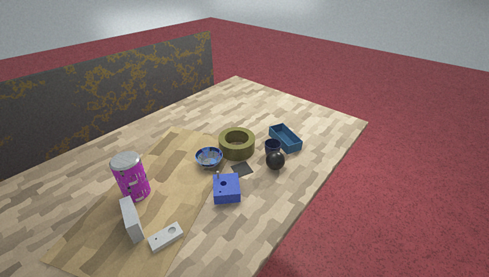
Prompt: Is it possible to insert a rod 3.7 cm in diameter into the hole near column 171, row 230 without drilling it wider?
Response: no

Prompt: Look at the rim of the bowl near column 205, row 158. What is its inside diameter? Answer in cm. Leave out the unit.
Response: 7.8

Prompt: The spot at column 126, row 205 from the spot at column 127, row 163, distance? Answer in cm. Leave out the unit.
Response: 9.3

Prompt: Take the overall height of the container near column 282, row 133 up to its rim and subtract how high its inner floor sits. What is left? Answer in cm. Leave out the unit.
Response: 3.3

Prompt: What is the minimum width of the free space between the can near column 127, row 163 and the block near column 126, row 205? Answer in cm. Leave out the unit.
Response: 2.4

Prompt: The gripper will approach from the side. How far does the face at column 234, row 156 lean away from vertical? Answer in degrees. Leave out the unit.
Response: 0

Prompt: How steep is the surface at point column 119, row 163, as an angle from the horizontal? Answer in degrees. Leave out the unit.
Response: 0

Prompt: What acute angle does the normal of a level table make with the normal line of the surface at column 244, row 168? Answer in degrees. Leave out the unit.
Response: 0

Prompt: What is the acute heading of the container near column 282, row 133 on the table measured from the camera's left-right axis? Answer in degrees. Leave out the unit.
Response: 64

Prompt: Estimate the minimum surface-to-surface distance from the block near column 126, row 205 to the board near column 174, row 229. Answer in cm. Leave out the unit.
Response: 1.0

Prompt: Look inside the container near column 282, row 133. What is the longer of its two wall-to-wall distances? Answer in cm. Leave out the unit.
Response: 11.3

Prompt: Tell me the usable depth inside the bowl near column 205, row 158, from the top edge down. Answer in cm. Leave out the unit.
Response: 3.0

